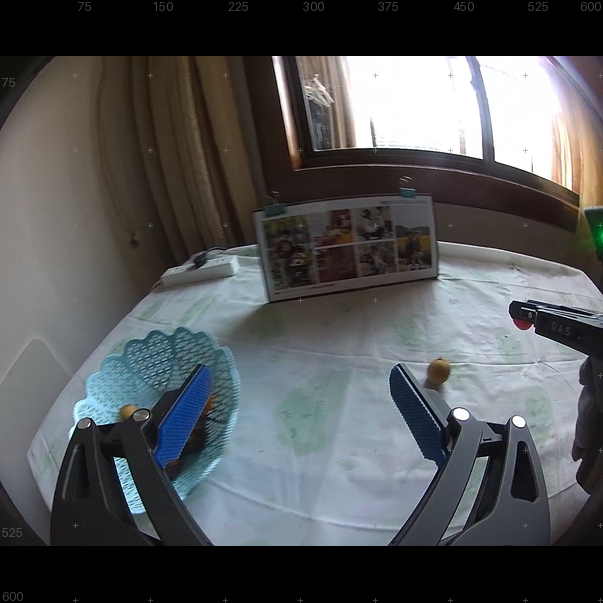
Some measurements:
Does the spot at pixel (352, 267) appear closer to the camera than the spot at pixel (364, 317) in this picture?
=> No
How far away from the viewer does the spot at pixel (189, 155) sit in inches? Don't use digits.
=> Twenty-two inches
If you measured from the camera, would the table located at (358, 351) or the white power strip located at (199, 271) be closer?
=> The table
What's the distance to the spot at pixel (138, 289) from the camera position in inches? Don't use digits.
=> Twenty-seven inches
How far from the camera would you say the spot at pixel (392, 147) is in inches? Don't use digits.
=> Twenty-five inches
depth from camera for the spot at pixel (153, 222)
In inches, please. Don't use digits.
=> Twenty-eight inches
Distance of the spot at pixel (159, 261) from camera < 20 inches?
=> No
